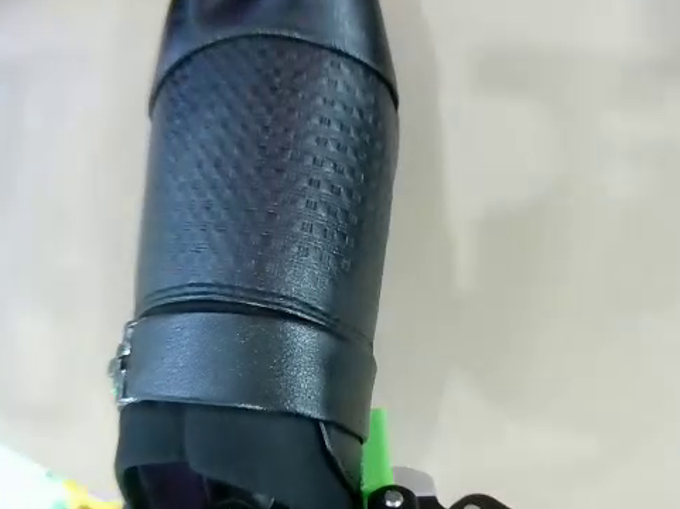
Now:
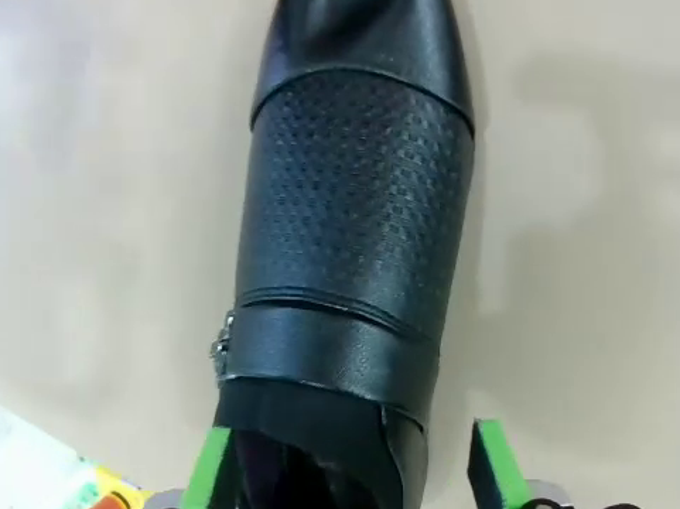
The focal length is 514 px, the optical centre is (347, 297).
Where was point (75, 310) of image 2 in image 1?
[30, 331]
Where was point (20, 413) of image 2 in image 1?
out of view
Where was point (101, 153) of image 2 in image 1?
[44, 184]
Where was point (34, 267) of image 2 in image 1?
out of view
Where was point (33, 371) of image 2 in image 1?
out of view
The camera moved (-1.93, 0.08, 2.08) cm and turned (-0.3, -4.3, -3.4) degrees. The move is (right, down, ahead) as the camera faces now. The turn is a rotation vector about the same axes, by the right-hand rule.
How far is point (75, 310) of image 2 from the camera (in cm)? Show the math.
Match in image 1: (30, 331)
Lens distortion: too large to triangulate
Estimated depth ~ 29.7 cm
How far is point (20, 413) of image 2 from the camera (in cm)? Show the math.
Match in image 1: out of view, so can't triangulate
Estimated depth ~ 37.3 cm
